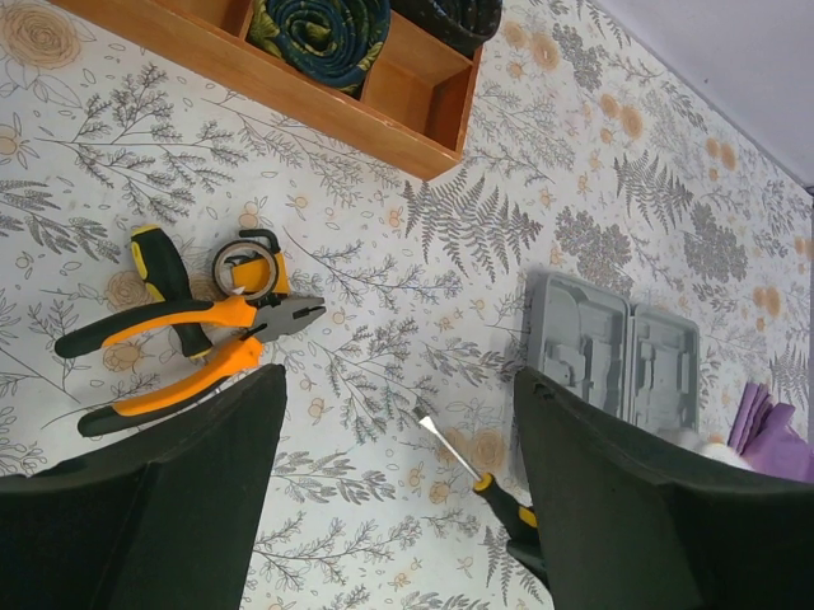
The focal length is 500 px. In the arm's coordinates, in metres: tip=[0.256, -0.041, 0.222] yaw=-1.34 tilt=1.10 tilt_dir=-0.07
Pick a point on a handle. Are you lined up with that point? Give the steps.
Handle: pixel (233, 311)
Where the gripper would land if it went straight down: (242, 377)
Error right in the image ≈ -0.013 m
Error up in the image ≈ 0.039 m
Image right, in the arm's axes = (cos(yaw), sin(yaw)) = (cos(-1.34), sin(-1.34)) = (0.229, -0.973)
Image up, in the arm's axes = (-sin(yaw), cos(yaw)) = (0.973, 0.229)
Move = error right * image right + error up * image up = -0.013 * (0.229, -0.973) + 0.039 * (0.973, 0.229) = (0.035, 0.022) m
Target = tip + move = (0.256, -0.041) + (0.035, 0.022) = (0.291, -0.019) m
Length of the move = sqrt(0.035^2 + 0.022^2) = 0.041 m
Lined up (within 0.02 m)? 0.041 >= 0.02, so no
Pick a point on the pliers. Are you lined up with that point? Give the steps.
Pliers: pixel (286, 317)
Where the gripper would land if it went straight down: (242, 377)
Error right in the image ≈ 0.024 m
Error up in the image ≈ 0.041 m
Image right, in the arm's axes = (cos(yaw), sin(yaw)) = (cos(-1.34), sin(-1.34)) = (0.229, -0.973)
Image up, in the arm's axes = (-sin(yaw), cos(yaw)) = (0.973, 0.229)
Move = error right * image right + error up * image up = 0.024 * (0.229, -0.973) + 0.041 * (0.973, 0.229) = (0.045, -0.014) m
Target = tip + move = (0.256, -0.041) + (0.045, -0.014) = (0.301, -0.055) m
Length of the move = sqrt(0.045^2 + (-0.014)^2) = 0.047 m
Lined up (within 0.02 m)? 0.047 >= 0.02, so no
